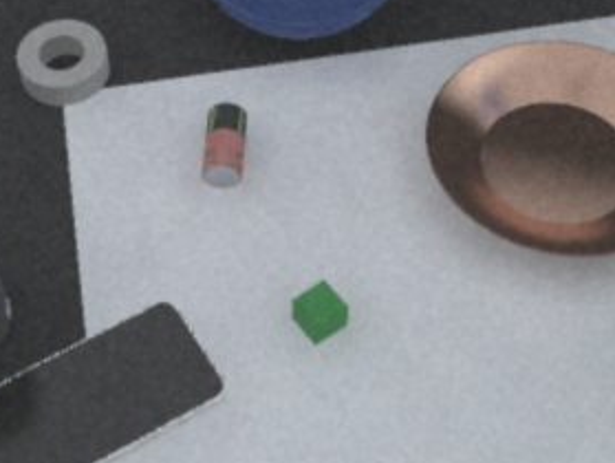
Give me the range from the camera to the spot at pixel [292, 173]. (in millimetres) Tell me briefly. About 744 mm.
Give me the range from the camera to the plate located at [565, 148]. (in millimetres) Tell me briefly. About 755 mm.
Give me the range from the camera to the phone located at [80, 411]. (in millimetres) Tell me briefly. About 637 mm.
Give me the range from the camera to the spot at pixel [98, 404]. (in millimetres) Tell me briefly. About 640 mm.
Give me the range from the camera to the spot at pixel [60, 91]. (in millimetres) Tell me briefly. About 759 mm.
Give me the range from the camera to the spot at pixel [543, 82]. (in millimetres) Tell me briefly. About 778 mm.
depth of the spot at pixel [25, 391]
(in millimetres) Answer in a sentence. That's 643 mm.
